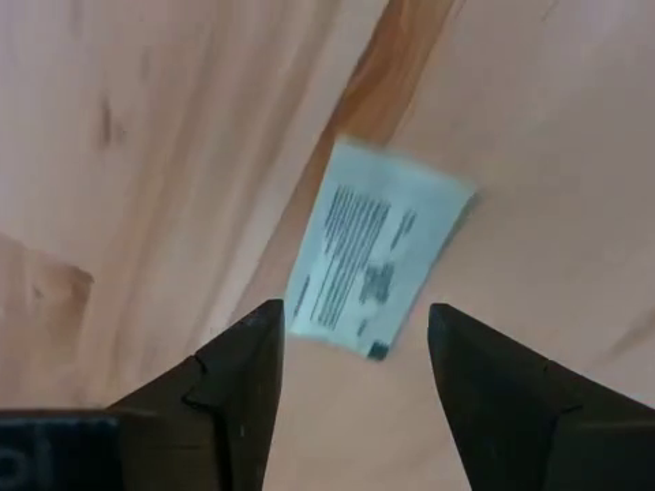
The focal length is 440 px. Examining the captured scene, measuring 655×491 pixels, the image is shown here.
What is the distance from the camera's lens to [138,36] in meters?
0.114

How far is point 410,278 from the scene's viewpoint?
141mm

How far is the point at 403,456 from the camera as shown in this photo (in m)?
0.181

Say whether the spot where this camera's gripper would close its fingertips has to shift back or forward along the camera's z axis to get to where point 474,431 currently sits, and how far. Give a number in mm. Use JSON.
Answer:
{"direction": "back", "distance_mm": 28}

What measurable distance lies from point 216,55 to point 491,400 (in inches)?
4.07

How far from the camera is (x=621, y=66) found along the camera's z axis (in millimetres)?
108

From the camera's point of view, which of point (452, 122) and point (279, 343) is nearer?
point (279, 343)

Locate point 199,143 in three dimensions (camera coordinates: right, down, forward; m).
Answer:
(-0.037, -0.029, 0.127)

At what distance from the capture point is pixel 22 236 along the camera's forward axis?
0.482ft

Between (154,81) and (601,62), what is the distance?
0.114m

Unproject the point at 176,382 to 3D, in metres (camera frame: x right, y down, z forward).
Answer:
(-0.022, 0.020, 0.065)

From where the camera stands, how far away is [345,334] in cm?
15.4

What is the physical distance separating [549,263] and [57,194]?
155mm

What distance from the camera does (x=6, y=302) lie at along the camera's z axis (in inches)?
6.35

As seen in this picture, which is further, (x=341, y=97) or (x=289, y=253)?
(x=289, y=253)

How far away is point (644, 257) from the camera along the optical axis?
0.131 meters

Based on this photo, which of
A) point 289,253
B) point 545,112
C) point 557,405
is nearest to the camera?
point 557,405

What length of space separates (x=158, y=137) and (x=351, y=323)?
0.085 metres

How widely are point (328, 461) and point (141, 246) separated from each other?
0.389 feet

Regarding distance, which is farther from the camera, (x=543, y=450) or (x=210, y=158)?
(x=210, y=158)

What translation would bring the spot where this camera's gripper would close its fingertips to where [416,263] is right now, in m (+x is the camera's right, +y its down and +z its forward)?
(0.019, -0.014, 0.029)

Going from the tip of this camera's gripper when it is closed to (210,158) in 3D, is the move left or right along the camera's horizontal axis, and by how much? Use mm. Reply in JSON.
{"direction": "left", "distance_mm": 43}

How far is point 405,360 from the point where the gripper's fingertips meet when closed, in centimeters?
5.6

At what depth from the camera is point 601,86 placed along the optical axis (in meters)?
0.111

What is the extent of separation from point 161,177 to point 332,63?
6.1cm

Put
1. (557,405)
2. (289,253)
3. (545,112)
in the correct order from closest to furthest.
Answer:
(557,405)
(545,112)
(289,253)

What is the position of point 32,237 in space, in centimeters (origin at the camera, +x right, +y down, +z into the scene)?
(-10.0, -0.3, 14.7)
